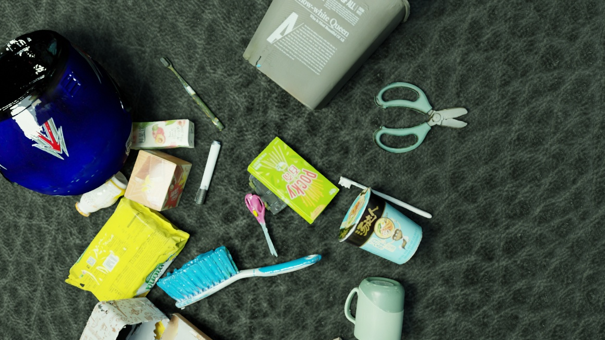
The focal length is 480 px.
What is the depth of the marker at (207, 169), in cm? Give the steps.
Opposite edges: (217, 141), (198, 204)
True size across the view: about 12.9 cm
Size in pixels = sqrt((217 - 198)^2 + (204 - 141)^2) = 66 px
Distance from the camera = focal length * true size / size in pixels = 480 * 12.9 / 66 = 93.8 cm
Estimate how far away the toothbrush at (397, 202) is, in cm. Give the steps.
Opposite edges: (339, 179), (430, 217)
True size across the view: about 18.3 cm
Size in pixels = sqrt((430 - 339)^2 + (217 - 179)^2) = 99 px
Distance from the camera = focal length * true size / size in pixels = 480 * 18.3 / 99 = 88.7 cm
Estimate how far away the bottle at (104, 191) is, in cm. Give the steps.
Opposite edges: (78, 211), (127, 180)
True size across the view: about 11.7 cm
Size in pixels = sqrt((127 - 78)^2 + (211 - 180)^2) = 58 px
Distance from the camera = focal length * true size / size in pixels = 480 * 11.7 / 58 = 96.8 cm
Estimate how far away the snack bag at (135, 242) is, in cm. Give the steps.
Opposite edges: (159, 213), (97, 299)
True size across the view: about 21.1 cm
Size in pixels = sqrt((159 - 97)^2 + (299 - 213)^2) = 106 px
Distance from the camera = focal length * true size / size in pixels = 480 * 21.1 / 106 = 95.5 cm
